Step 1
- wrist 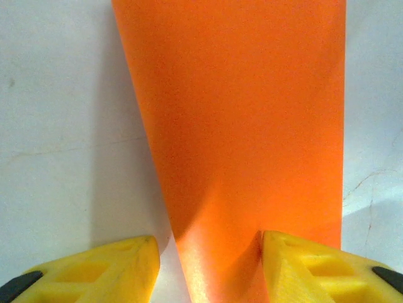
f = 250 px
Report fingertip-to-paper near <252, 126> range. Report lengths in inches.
1.9
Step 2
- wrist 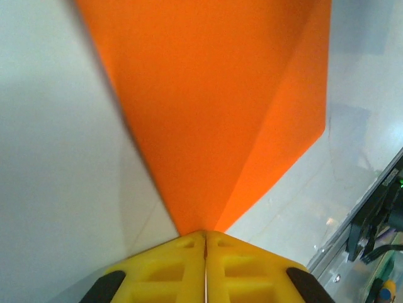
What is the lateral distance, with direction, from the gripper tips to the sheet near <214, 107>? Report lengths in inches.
0.1 right
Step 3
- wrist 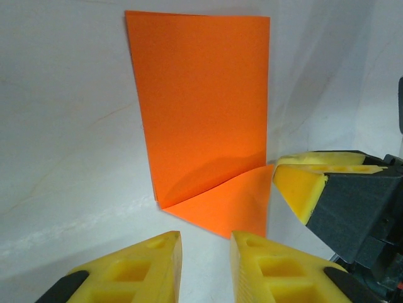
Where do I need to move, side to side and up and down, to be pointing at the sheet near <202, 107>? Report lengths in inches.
0.1 left, 1.2 up
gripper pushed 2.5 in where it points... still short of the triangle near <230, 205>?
yes
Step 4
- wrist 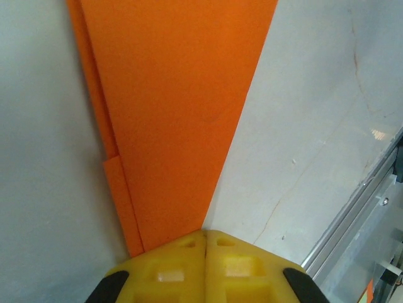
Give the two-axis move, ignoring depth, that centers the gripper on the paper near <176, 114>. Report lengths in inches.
0.3 left, 2.1 up
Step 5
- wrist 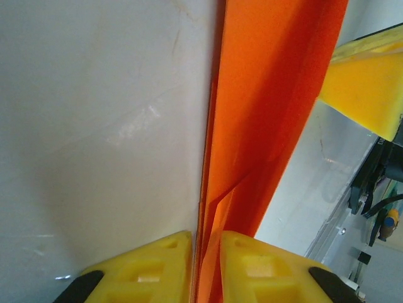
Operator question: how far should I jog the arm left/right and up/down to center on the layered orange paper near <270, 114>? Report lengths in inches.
1.1 right, 1.6 up
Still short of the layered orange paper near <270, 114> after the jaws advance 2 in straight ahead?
no
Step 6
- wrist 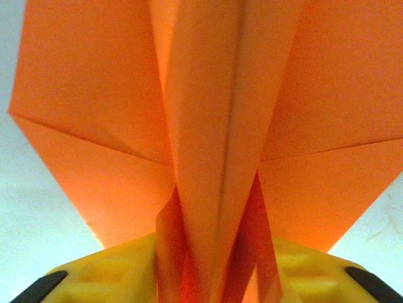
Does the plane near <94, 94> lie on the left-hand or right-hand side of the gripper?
left
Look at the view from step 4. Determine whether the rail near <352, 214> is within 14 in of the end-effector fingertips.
yes
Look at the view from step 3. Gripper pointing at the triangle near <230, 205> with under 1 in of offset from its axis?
no
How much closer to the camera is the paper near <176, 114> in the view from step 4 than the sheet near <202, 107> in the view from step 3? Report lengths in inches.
3.3
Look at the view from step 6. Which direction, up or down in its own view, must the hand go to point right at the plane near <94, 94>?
up
